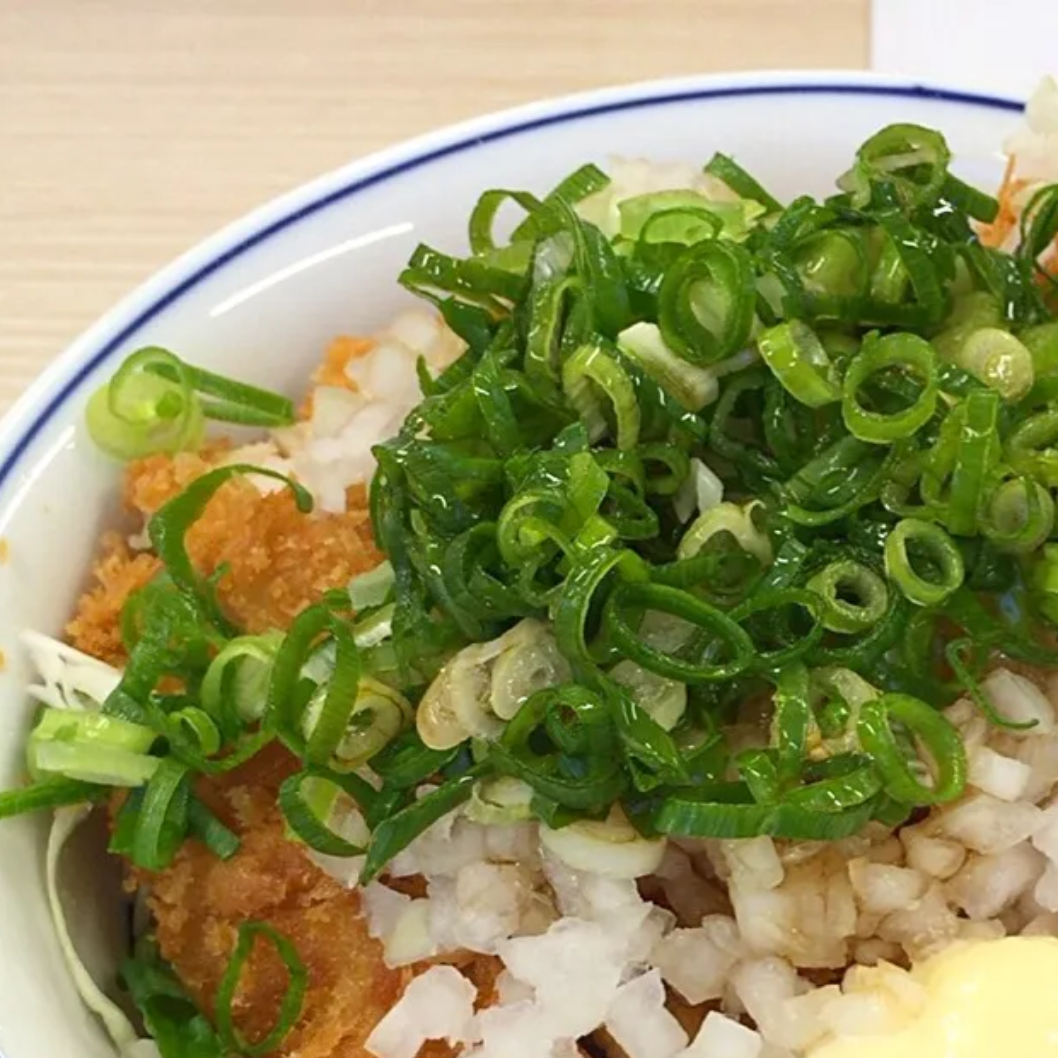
pixel (x=239, y=586) range from camera: 267 millimeters
pixel (x=712, y=705) depth (from camera): 246 millimeters
measured depth of the green onion garnish near (x=173, y=405): 275 millimeters
pixel (x=1002, y=284) depth from viewpoint: 263 millimeters
depth to pixel (x=1033, y=521): 243 millimeters
true distance the green onion garnish near (x=173, y=405) to pixel (x=1002, y=284): 94 millimeters
